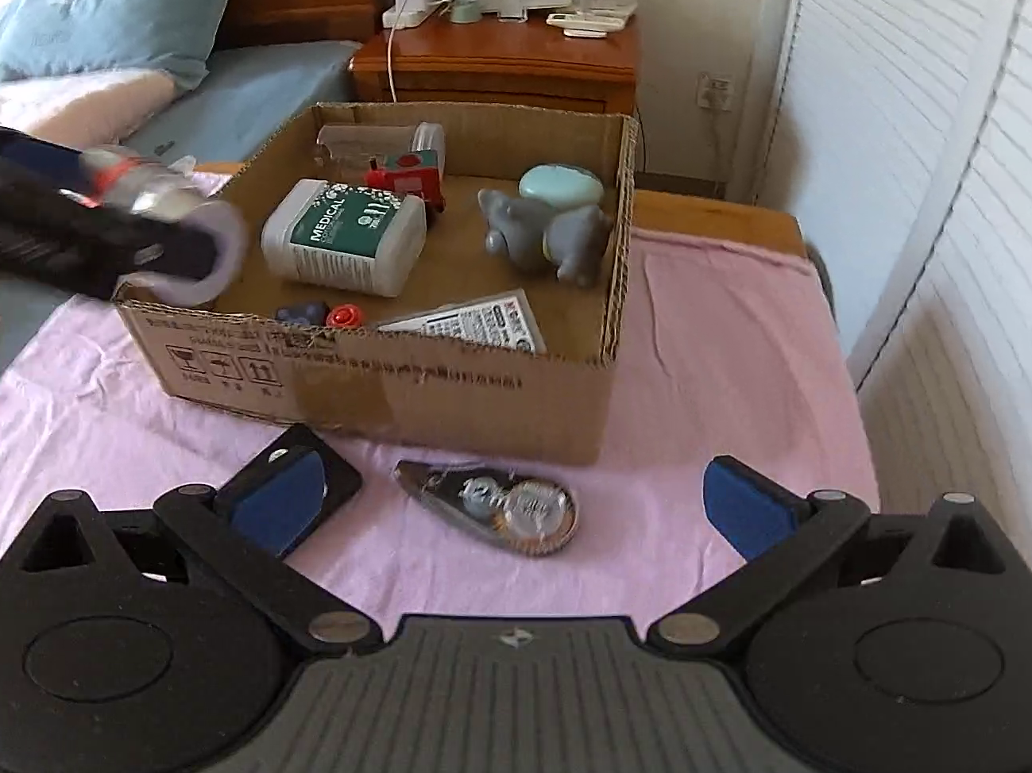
Quick one: depth of the bedside table? Answer in millimeters. Roughly is fine.
Answer:
865mm
I want the one farther from the camera, the mint case or the grey elephant toy.
Answer:
The mint case
How big is the grey correction tape dispenser along its longest side? Answer in millimeters. Roughly is fine.
Answer:
81mm
